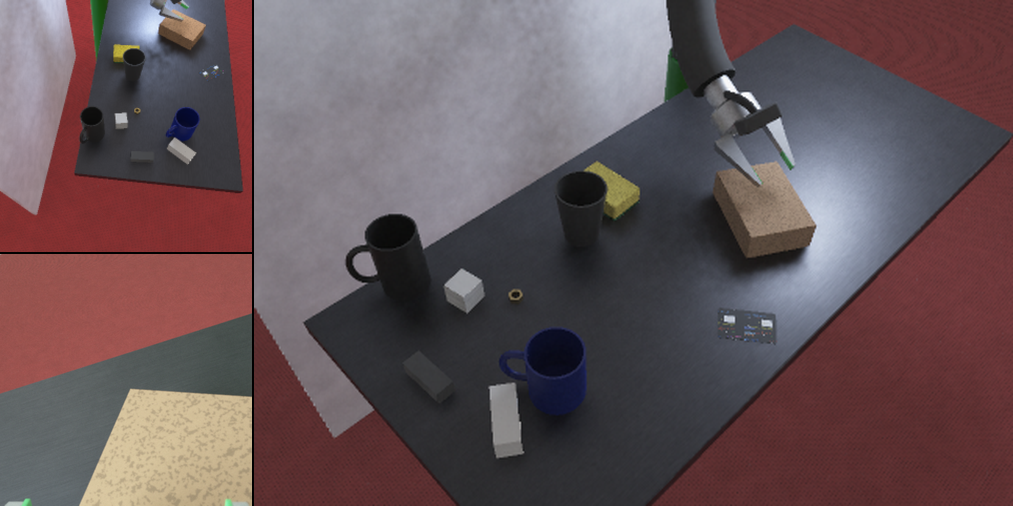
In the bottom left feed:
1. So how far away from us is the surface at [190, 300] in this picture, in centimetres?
Maybe 192.2 cm.
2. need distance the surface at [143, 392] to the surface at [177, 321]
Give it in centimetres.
It comes to 168.7 cm.
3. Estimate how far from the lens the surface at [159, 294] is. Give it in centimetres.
210.6 cm from the camera.
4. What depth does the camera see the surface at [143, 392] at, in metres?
0.173 m, roughly.
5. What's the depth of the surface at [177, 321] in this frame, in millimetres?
1779 mm or so.
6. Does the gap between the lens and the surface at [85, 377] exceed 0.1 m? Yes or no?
yes
